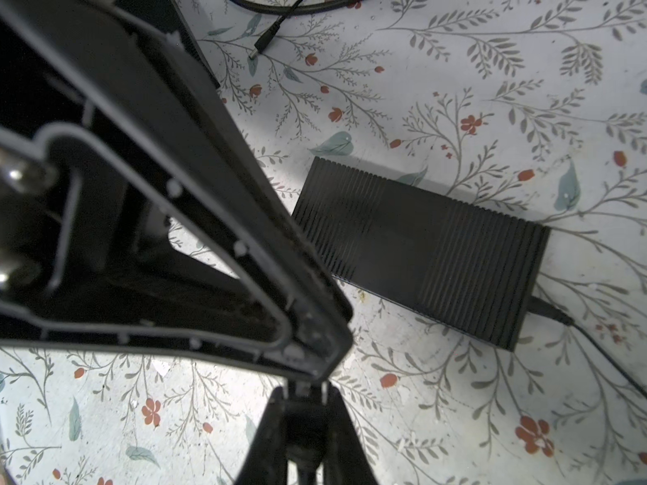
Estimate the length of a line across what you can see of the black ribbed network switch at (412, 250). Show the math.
Actual size ~ 6.5 cm
Endpoints: (397, 303), (430, 192)
Size in pixels = sqrt((430 - 397)**2 + (303 - 192)**2) = 116 px
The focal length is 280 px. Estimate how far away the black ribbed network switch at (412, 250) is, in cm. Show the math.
Depth = focal length * actual size / size in pixels = 280 * 6.5 / 116 = 15.7 cm
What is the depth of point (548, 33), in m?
0.19
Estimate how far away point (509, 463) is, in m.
0.15
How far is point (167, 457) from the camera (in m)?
0.20
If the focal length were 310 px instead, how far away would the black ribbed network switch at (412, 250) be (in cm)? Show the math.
Depth = focal length * actual size / size in pixels = 310 * 6.5 / 116 = 17.4 cm
